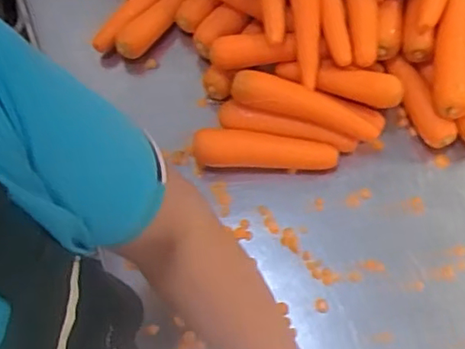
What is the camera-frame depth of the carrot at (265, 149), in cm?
68.1
